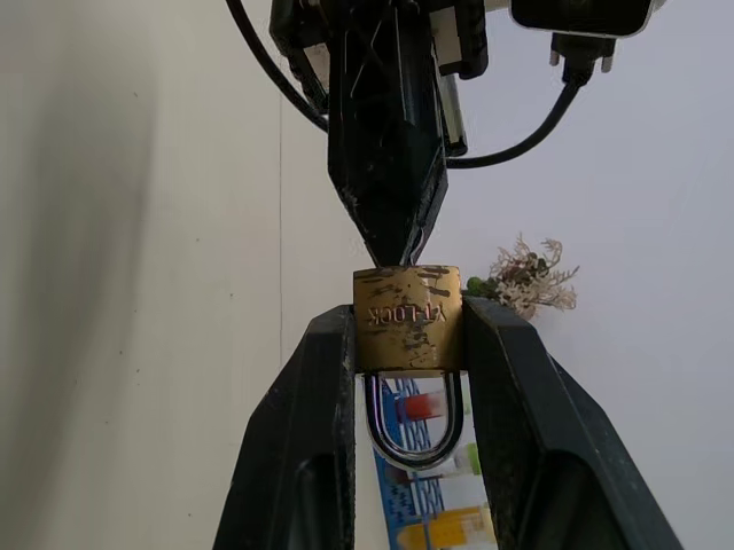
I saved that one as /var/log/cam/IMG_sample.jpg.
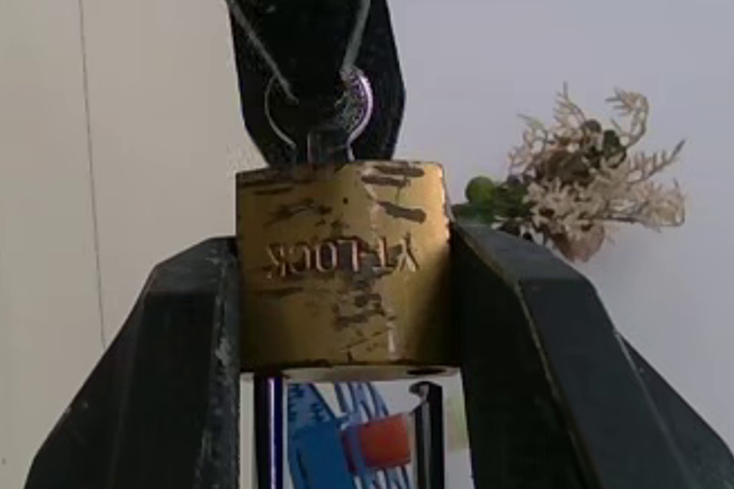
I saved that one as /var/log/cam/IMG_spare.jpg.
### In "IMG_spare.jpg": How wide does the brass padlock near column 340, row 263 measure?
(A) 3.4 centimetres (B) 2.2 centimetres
B

